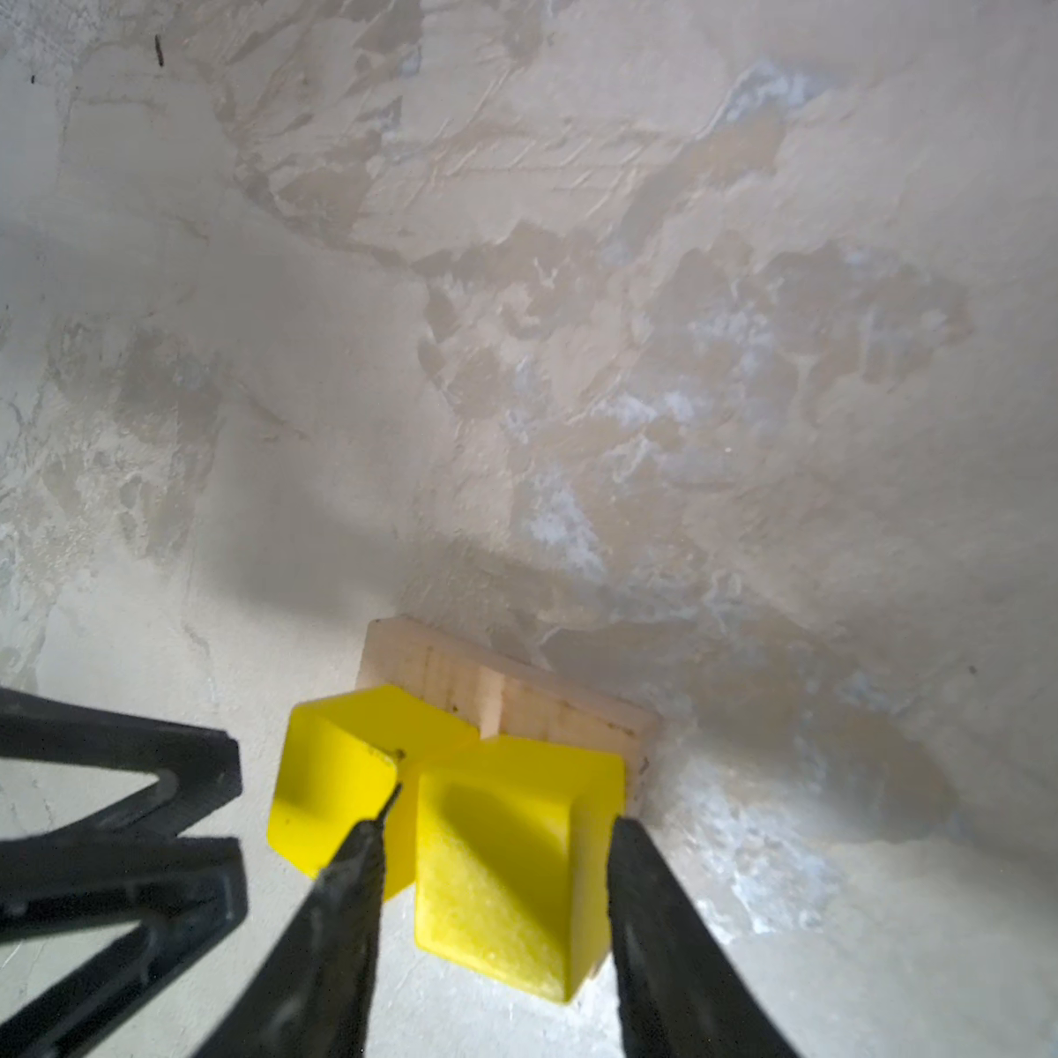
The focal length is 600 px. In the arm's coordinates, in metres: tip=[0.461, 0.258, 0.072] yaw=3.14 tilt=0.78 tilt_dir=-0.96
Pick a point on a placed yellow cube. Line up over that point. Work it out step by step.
Placed yellow cube: pixel (361, 740)
Spot straight below the gripper: (508, 849)
Offset right in the image ≈ -0.033 m
Offset up in the image ≈ 0.013 m
Image right, in the arm's axes = (cos(yaw), sin(yaw)) = (cos(3.14), sin(3.14)) = (-1.000, 0.002)
Image up, in the arm's axes = (-sin(yaw), cos(yaw)) = (-0.002, -1.000)
Move = offset right · image right + offset up · image up = -0.033 · (-1.000, 0.002) + 0.013 · (-0.002, -1.000) = (0.033, -0.013) m
Target = tip + move = (0.461, 0.258) + (0.033, -0.013) = (0.494, 0.245) m
Length of the move = √(0.033² + (-0.013)²) = 0.035 m
Lined up to begin with (within 0.02 m)? 0.035 ≥ 0.02, so no
